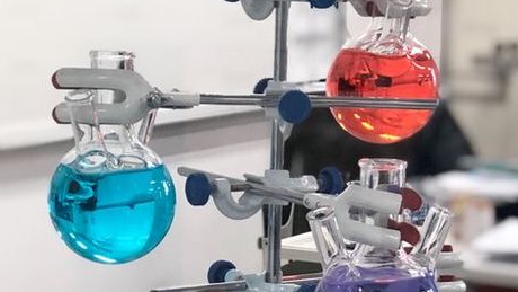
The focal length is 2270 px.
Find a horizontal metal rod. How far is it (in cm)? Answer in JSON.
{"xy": [314, 102], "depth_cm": 156.7}
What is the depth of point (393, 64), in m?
1.586
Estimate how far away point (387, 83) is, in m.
1.588
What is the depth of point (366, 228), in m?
1.443
